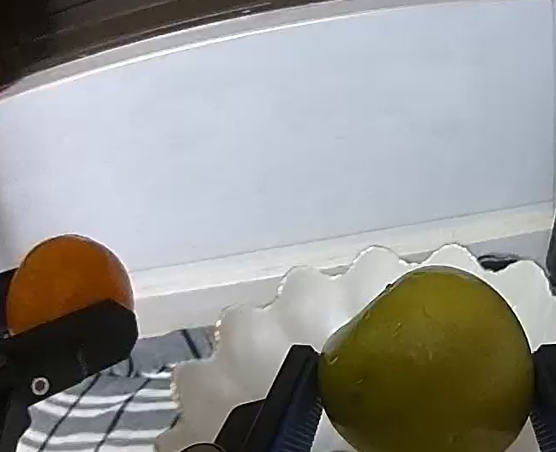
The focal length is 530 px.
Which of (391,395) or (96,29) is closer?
(391,395)

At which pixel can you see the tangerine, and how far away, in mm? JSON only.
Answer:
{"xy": [68, 280], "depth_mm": 149}

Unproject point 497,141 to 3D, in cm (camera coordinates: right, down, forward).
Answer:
(17.8, -7.1, 40.5)

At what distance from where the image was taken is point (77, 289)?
5.85 inches

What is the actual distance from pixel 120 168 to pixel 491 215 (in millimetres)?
326

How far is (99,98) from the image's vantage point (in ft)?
1.351

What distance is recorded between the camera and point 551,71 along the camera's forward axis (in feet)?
1.215

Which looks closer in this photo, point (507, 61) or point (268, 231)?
point (507, 61)

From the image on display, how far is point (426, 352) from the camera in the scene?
97mm

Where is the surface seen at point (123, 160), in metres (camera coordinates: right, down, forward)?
(-0.134, -0.053, 0.437)

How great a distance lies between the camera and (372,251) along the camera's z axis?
15.95 inches

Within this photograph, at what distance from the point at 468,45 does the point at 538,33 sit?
5.9cm

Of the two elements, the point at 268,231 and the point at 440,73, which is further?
the point at 268,231

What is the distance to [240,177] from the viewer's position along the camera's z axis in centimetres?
43.7

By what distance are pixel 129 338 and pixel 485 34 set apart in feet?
1.118

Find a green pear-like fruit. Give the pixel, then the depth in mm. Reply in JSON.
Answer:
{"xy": [428, 385], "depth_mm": 96}

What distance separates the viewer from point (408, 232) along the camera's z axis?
44.9 centimetres

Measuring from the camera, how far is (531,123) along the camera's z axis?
0.394 meters

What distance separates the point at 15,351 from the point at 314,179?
1.097ft

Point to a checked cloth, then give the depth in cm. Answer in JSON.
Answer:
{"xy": [92, 430], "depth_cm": 40.1}
